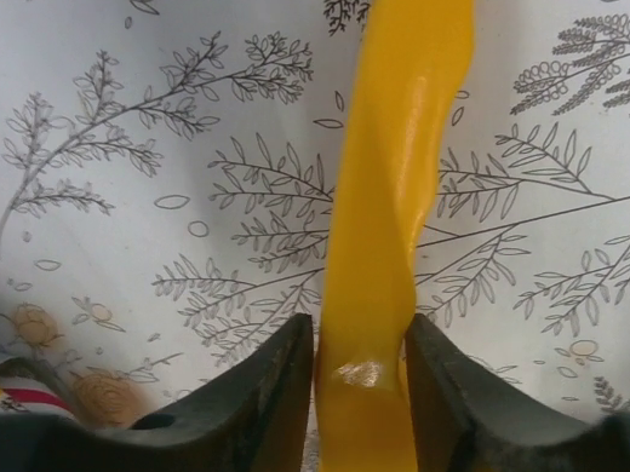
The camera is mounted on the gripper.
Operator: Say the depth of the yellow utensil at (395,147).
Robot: 12.2 centimeters.
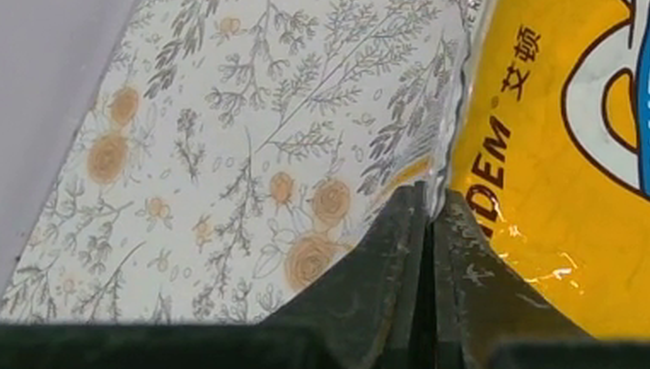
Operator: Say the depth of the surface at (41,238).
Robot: 60.3 centimeters.
